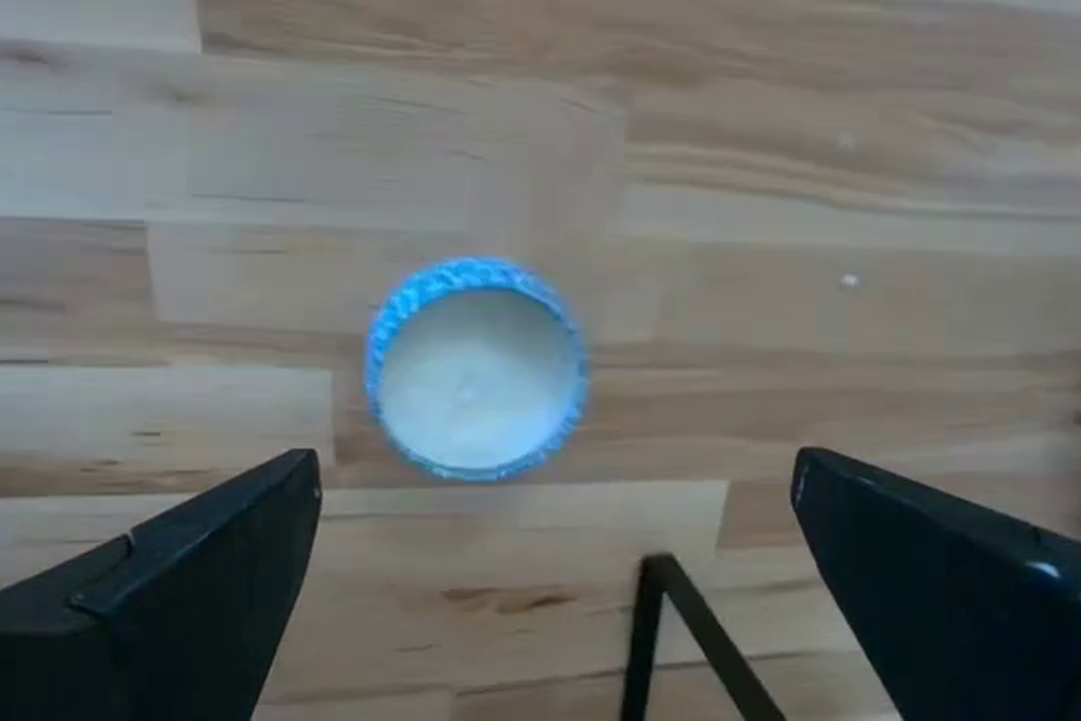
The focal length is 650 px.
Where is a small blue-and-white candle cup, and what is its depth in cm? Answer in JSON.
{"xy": [477, 373], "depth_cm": 18.7}
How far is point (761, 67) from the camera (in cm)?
19.6
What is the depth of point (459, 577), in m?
0.243
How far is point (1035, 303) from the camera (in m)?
0.244
